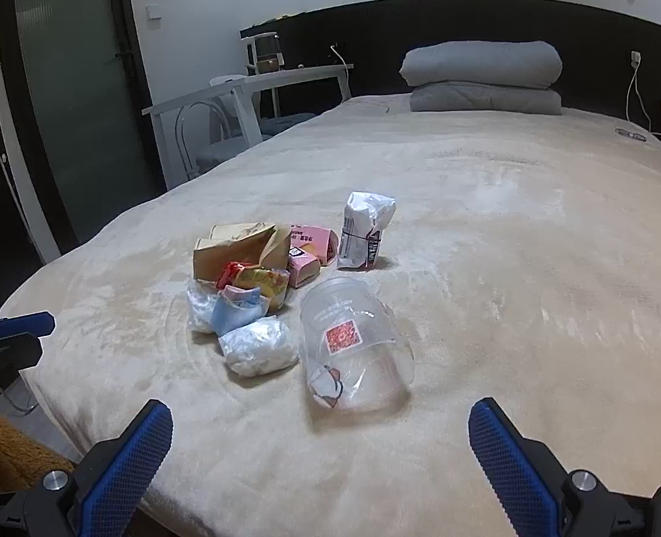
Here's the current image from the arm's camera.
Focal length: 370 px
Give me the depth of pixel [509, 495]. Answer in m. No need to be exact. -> Roughly 0.08 m.
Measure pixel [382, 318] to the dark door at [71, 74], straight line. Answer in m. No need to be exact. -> 1.69 m
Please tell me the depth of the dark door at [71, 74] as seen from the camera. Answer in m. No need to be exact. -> That's 1.12 m.
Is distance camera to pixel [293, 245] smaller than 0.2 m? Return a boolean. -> false
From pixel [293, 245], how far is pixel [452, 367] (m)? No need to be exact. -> Close to 0.23 m.
